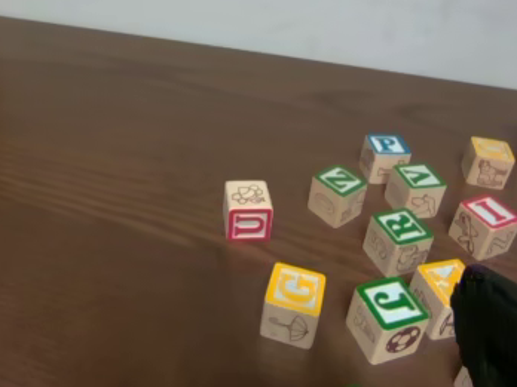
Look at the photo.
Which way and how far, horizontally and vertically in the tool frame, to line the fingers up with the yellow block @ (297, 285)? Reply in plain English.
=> It's 45 millimetres right and 125 millimetres down in the gripper's frame.
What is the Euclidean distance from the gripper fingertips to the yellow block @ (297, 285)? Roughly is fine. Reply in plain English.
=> The gap is 186 millimetres.
